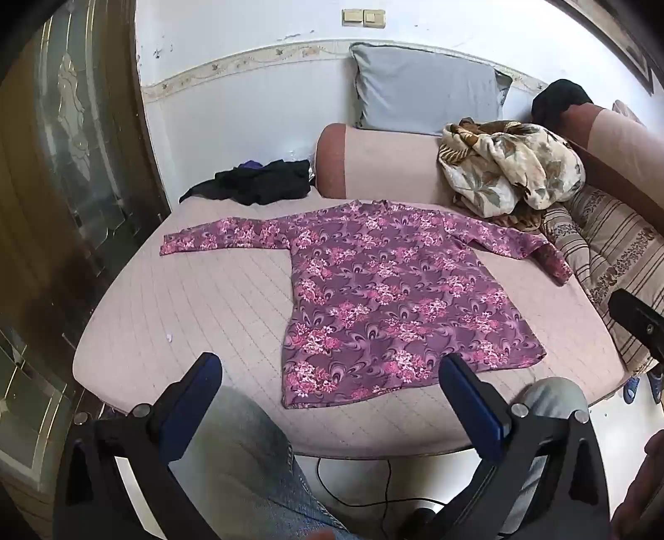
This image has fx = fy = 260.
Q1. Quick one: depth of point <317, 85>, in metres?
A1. 0.859 metres

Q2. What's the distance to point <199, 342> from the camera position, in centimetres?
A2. 39.3 centimetres

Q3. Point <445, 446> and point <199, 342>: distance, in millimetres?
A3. 432 millimetres

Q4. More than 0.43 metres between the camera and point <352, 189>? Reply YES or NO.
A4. YES

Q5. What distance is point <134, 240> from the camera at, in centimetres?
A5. 92.6 centimetres

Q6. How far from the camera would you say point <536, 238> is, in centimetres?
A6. 54.0 centimetres

